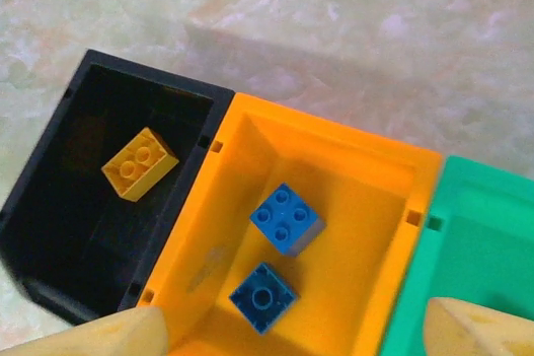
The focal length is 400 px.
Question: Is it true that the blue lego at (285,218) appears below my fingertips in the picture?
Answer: no

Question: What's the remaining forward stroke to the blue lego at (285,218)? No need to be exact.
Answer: 136 millimetres

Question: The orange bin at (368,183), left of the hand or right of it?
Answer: right

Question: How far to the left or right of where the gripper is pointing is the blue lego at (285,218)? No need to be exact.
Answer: 3 millimetres left

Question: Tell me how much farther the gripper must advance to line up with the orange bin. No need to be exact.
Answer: 169 millimetres

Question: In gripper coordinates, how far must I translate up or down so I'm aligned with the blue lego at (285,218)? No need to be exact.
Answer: 58 millimetres down

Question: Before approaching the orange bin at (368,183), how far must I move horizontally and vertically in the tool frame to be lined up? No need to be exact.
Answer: 53 millimetres right, then 50 millimetres down

